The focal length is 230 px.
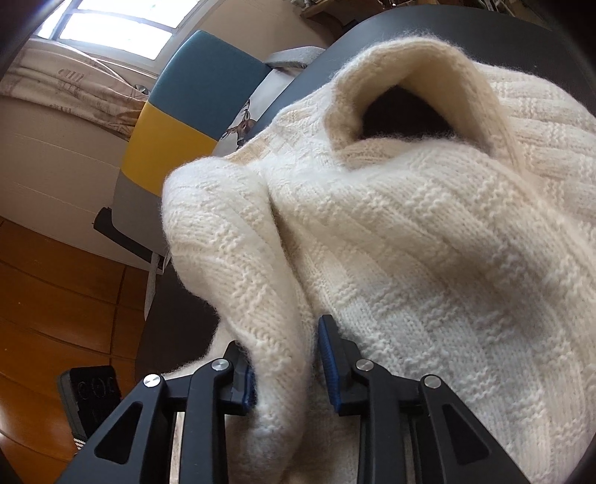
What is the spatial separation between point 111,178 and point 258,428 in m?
1.429

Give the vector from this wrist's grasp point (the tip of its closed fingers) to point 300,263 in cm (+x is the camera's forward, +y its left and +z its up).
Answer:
(0.3, -0.1, 3.5)

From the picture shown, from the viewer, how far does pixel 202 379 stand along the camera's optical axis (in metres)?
0.067

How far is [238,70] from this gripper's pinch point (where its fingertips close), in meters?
0.948

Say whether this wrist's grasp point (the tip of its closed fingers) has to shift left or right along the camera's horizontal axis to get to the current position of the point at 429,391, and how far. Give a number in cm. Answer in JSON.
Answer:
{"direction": "right", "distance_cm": 4.4}

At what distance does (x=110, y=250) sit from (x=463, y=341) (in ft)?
5.854

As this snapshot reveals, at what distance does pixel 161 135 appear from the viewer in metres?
0.749

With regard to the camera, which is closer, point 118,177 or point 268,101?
point 268,101

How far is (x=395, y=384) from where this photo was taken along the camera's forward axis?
0.069 metres

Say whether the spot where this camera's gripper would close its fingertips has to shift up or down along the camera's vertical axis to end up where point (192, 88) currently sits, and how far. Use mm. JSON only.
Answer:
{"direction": "up", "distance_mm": 722}

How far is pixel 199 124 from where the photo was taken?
2.471ft

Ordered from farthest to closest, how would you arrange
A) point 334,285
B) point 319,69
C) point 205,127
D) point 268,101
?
point 205,127, point 268,101, point 319,69, point 334,285

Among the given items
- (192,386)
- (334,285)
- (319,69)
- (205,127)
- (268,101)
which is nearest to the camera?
(192,386)

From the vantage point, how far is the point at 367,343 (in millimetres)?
100

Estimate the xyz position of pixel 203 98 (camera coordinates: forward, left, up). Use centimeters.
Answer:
(68.6, 36.8, 64.2)

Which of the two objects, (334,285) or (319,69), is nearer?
(334,285)

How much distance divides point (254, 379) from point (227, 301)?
0.033m

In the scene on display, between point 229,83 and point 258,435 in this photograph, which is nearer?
point 258,435

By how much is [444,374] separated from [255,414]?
3.08 inches

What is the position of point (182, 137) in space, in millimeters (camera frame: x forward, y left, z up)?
(776, 478, 515)

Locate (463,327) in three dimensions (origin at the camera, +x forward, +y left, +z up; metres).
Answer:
(0.076, -0.071, -0.029)

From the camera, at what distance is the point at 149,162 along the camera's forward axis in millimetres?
815

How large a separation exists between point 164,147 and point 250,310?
1.027 meters

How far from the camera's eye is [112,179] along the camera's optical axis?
0.919 m

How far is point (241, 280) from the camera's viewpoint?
0.091 metres

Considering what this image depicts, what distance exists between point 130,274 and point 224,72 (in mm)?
1476

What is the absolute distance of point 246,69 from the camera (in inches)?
25.16
